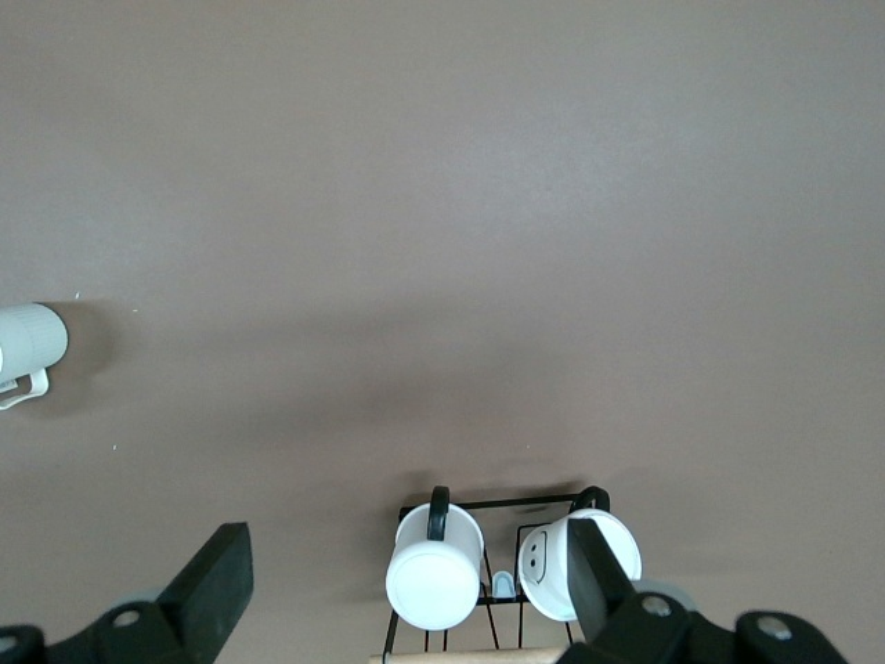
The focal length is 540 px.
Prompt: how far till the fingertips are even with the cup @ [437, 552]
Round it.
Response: Approx. 31cm.

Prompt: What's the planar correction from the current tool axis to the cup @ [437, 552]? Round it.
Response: Right by 1cm and down by 18cm.

